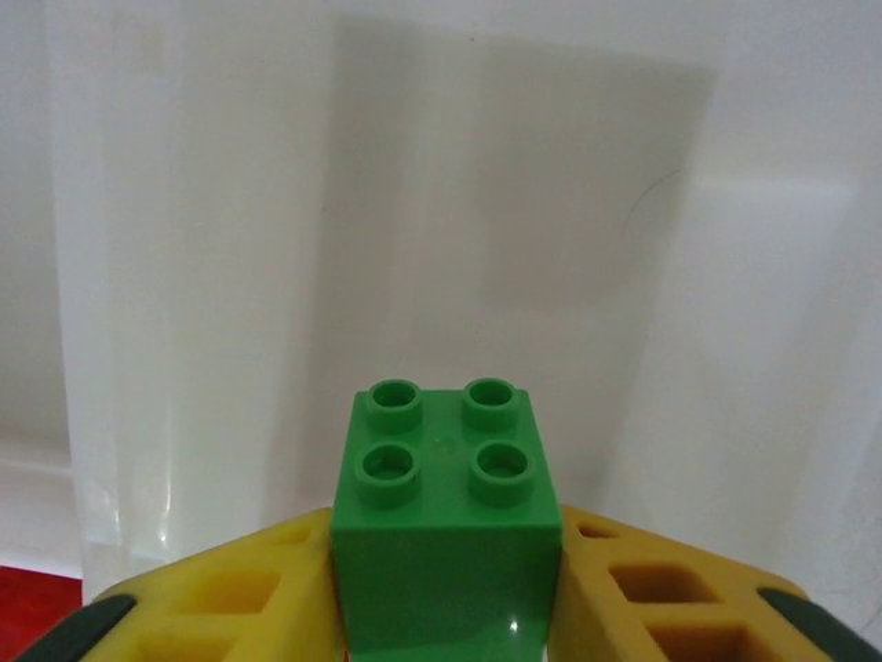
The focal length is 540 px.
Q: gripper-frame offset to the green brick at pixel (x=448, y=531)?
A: The fingertips need to go 0.0 centimeters right, 1.6 centimeters up and 1.4 centimeters back.
